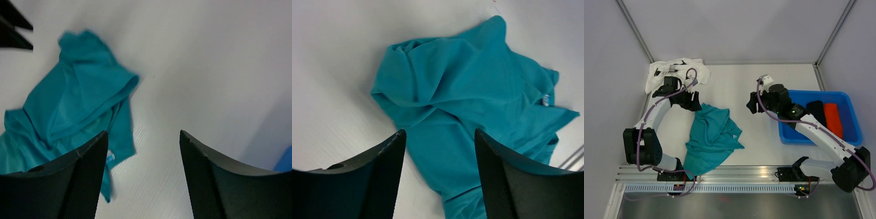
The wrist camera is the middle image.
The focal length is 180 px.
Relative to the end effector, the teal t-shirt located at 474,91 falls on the right.
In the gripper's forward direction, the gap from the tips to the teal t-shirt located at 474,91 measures 0.095 meters.
